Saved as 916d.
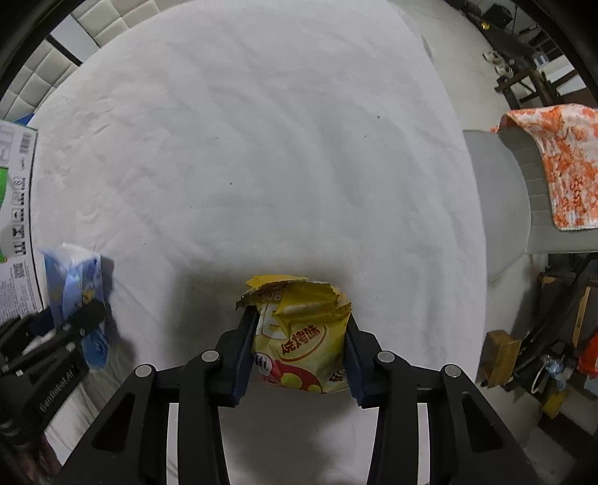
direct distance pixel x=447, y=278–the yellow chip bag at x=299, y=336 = 10.5 cm
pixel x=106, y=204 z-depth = 12.2 cm
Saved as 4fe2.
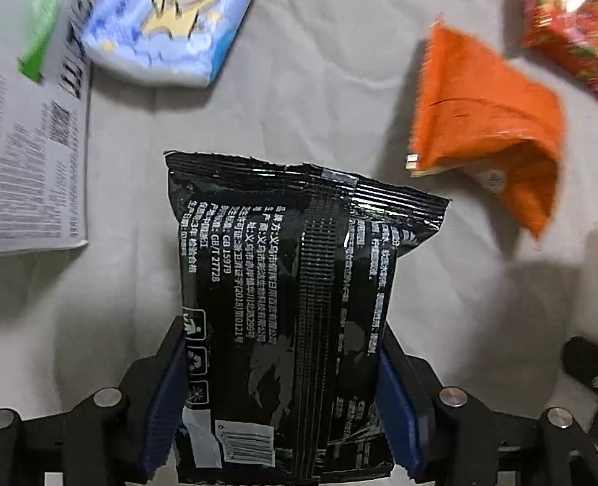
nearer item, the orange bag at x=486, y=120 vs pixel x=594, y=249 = the orange bag at x=486, y=120
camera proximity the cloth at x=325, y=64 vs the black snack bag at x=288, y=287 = the black snack bag
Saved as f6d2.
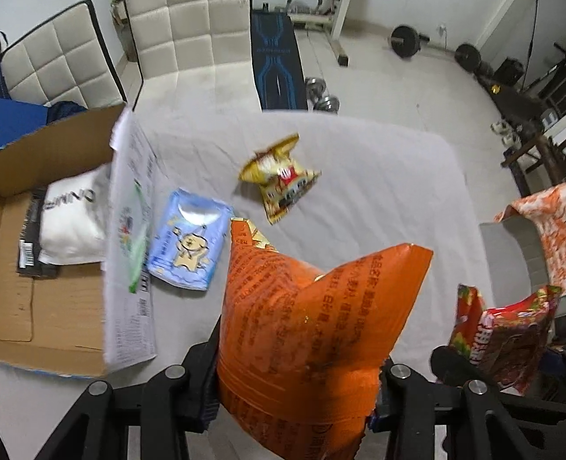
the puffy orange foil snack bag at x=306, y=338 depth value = 6.1 cm
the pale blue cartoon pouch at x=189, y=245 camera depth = 27.2 cm
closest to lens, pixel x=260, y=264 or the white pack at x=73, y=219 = pixel x=260, y=264
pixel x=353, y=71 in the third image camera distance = 148.1 cm
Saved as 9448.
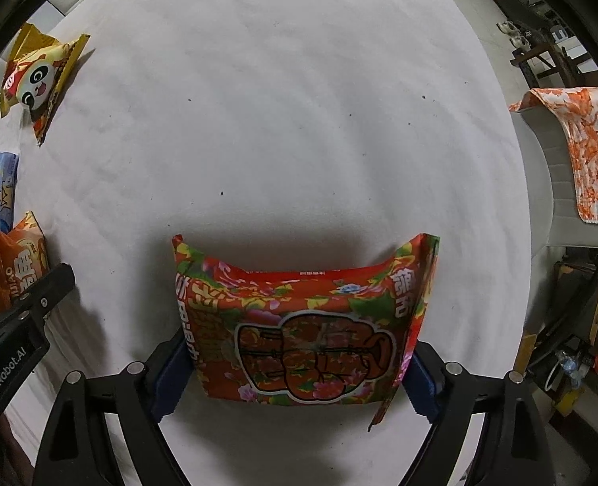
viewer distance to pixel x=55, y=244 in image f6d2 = 23.7 cm
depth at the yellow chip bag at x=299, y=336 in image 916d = 9.1 cm
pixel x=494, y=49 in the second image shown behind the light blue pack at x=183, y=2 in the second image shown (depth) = 2.6 cm
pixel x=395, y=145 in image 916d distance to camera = 12.0 cm
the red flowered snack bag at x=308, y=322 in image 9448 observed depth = 7.6 cm
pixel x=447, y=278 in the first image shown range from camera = 12.7 cm
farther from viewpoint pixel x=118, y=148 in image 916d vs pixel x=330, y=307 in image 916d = pixel x=118, y=148 in image 916d
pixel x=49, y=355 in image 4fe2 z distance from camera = 15.3 cm
